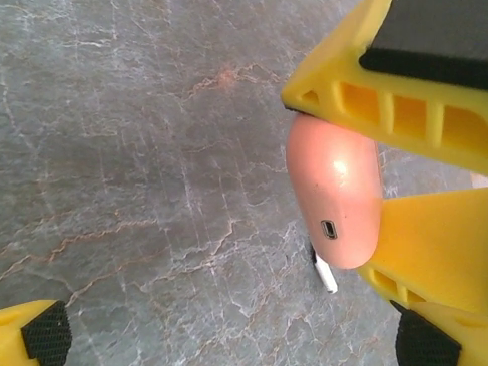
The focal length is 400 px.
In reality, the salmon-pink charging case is 24 millimeters wide.
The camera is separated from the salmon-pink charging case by 99 millimeters.
